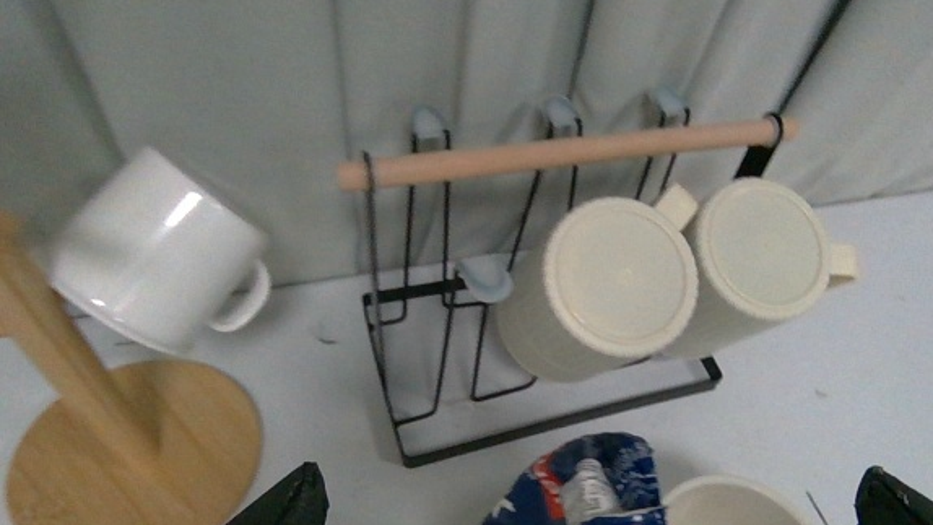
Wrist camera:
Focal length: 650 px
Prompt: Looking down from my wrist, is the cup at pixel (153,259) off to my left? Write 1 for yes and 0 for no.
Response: 1

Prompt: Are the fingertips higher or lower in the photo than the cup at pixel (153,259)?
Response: Lower.

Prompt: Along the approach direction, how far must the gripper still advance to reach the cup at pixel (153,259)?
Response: 0.168 meters.

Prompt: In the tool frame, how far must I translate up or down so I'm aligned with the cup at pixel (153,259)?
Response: 0.036 meters down.

